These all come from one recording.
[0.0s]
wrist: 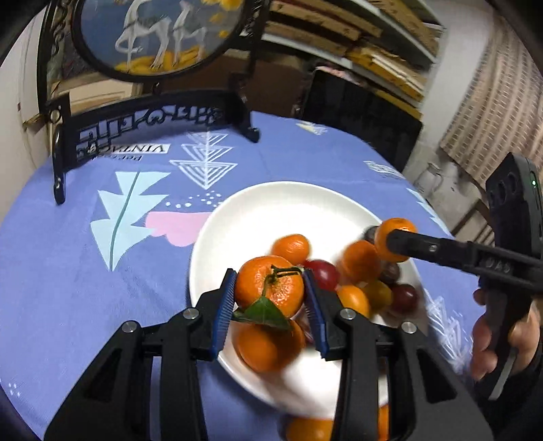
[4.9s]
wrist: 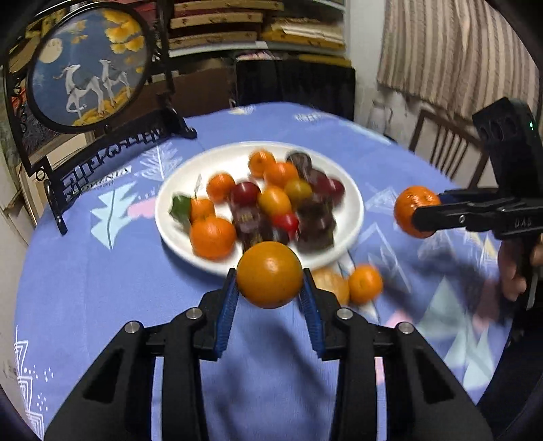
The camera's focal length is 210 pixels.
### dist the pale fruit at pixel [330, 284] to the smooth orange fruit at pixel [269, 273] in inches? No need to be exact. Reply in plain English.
Straight-line distance, the pale fruit at pixel [330, 284] to the smooth orange fruit at pixel [269, 273]: 3 inches.

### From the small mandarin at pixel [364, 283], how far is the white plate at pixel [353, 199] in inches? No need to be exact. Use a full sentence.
The distance separating the small mandarin at pixel [364, 283] and the white plate at pixel [353, 199] is roughly 5 inches.

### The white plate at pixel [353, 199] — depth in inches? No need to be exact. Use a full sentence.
From the lens, the white plate at pixel [353, 199] is about 10 inches away.

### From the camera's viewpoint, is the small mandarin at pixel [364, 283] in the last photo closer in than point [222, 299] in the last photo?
No

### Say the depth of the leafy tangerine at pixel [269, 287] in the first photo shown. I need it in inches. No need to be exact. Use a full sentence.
From where the picture was taken, the leafy tangerine at pixel [269, 287] in the first photo shown is about 4 inches away.

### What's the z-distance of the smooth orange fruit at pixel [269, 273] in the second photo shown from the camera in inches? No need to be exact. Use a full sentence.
Measured from the camera, the smooth orange fruit at pixel [269, 273] in the second photo shown is 4 inches away.

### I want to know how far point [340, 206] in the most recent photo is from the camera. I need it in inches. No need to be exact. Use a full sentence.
Seen from the camera, point [340, 206] in the most recent photo lies at a depth of 10 inches.

